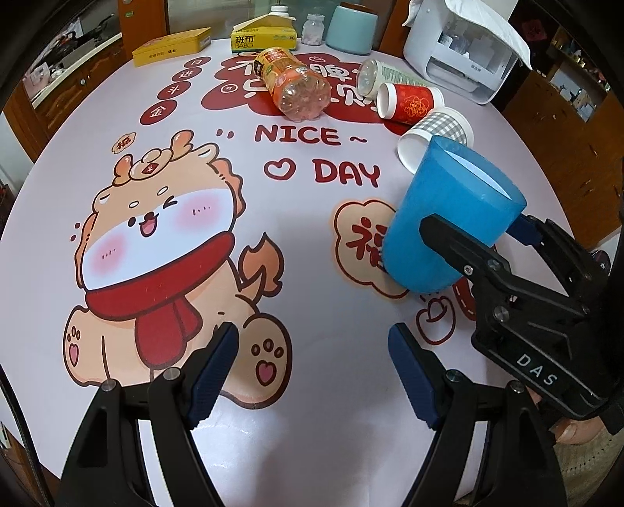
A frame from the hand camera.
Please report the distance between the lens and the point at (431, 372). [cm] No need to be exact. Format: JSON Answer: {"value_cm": 7}
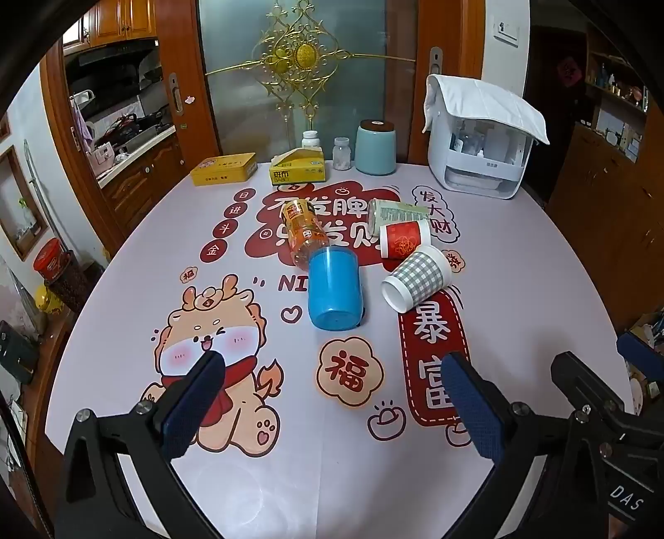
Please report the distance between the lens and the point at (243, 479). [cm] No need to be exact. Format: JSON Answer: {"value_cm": 20}
